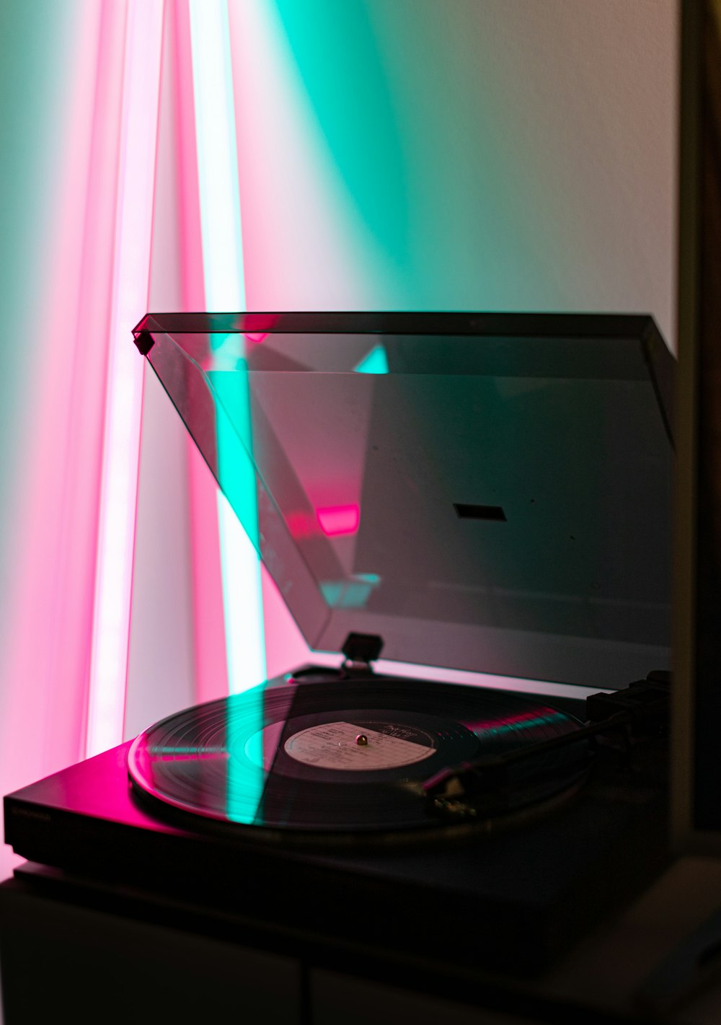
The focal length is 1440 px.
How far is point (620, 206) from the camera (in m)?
1.258
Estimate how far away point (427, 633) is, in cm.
118.2
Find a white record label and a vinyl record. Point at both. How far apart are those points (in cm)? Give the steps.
White record label: at (353, 747), depth ≈ 96.5 cm
Vinyl record: at (345, 755), depth ≈ 94.9 cm
Offset across the image ≈ 0.6 cm
Depth offset = 96.5 − 94.9 = 1.6 cm
Straight-line distance = √(offset across the image² + depth offset²) = √(0.6² + 1.6²) = 1.7 cm
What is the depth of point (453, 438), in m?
1.044
